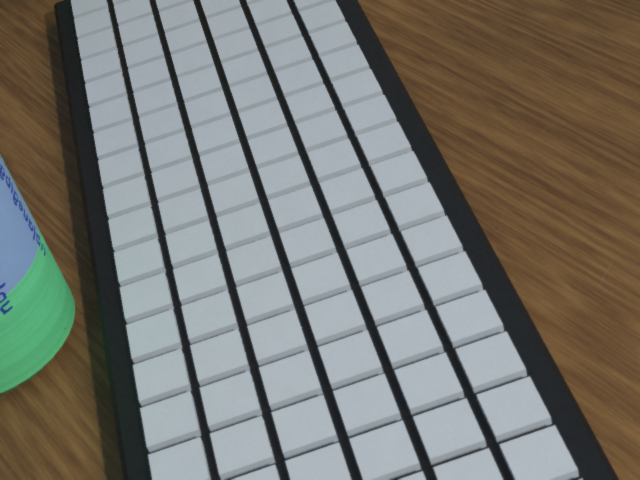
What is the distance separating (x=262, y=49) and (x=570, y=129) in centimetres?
13.6

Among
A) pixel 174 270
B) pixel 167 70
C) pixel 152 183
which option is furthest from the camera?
pixel 167 70

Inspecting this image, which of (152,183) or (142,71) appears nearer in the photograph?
(152,183)

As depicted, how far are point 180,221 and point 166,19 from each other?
14.0 cm

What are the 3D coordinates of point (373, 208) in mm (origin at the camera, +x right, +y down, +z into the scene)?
(18, -11, 418)

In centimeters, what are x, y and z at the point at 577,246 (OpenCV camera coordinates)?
(8.5, 0.2, 40.7)

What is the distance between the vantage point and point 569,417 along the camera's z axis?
1.114 ft

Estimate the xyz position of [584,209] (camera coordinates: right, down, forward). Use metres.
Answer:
(0.090, -0.010, 0.419)

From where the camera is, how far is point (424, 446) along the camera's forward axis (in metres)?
0.341

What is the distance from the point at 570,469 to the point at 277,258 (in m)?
0.130

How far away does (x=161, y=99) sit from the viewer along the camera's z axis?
497 mm

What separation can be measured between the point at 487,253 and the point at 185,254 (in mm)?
103

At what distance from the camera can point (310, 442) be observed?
35.0 centimetres

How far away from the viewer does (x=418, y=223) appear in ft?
1.346

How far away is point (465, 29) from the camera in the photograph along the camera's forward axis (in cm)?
51.4

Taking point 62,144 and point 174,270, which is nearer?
point 174,270

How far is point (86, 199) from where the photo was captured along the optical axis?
1.522ft

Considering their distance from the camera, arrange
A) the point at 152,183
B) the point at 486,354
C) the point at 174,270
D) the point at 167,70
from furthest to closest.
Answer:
the point at 167,70 > the point at 152,183 > the point at 174,270 > the point at 486,354

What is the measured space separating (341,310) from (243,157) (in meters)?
0.094

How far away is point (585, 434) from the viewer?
334 millimetres

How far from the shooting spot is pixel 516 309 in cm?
37.3

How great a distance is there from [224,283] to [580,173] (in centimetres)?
13.1

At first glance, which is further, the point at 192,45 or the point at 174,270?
the point at 192,45
